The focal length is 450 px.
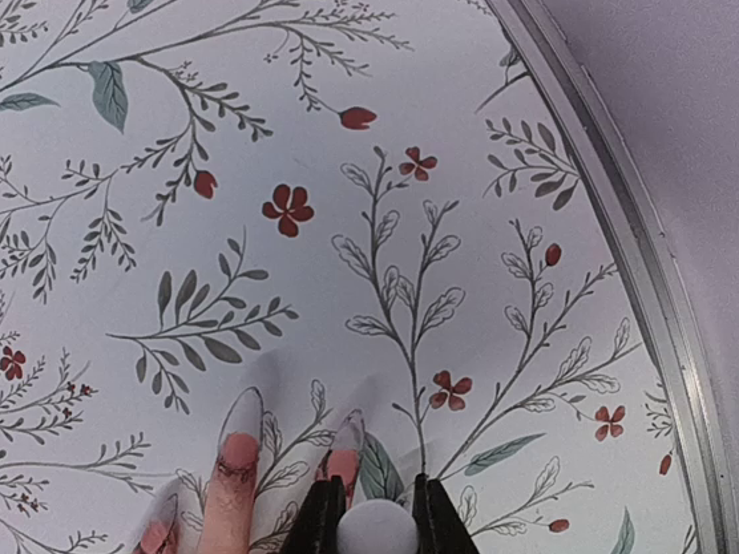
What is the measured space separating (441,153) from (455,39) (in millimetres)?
49

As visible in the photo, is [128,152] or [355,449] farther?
[128,152]

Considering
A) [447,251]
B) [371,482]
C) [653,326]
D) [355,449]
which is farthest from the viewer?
[653,326]

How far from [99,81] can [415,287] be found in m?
0.149

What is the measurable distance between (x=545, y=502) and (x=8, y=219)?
0.765 ft

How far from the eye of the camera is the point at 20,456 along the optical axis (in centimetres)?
13.5

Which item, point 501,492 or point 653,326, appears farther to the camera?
point 653,326

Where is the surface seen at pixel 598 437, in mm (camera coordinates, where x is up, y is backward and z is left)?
(-58, -142, -82)

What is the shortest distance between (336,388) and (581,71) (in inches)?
7.88

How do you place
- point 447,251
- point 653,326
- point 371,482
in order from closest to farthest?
point 371,482
point 447,251
point 653,326

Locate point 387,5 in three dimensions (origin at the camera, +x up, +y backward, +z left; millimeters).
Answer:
(105, -154, -7)

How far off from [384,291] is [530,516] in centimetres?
9.6

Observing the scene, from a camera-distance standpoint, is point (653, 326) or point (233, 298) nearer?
point (233, 298)

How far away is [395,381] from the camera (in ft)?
0.466

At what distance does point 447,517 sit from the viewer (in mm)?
70

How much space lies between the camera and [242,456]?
12.0 centimetres

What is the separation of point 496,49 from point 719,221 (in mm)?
125

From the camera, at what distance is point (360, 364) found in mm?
142

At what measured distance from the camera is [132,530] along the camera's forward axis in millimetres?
134

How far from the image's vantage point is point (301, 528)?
0.229ft

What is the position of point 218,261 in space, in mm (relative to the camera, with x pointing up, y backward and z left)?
(5, -144, 50)

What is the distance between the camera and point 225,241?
145 mm

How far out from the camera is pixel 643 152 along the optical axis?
192mm
